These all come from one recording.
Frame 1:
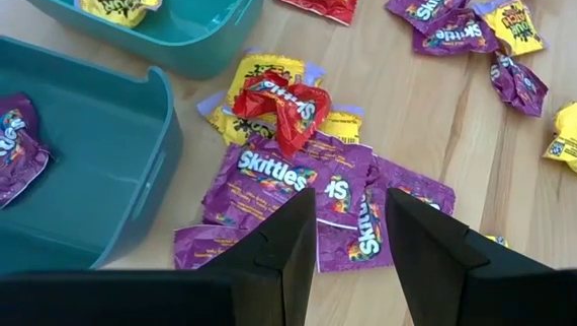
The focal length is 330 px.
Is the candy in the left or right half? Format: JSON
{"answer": "right"}
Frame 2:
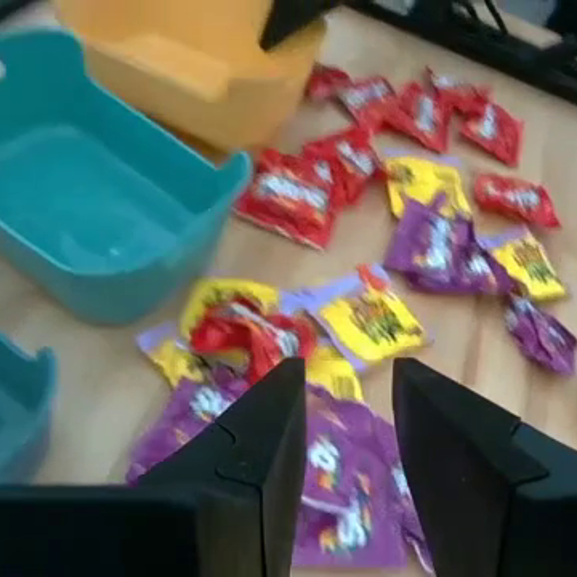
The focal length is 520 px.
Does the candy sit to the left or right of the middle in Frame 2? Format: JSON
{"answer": "right"}
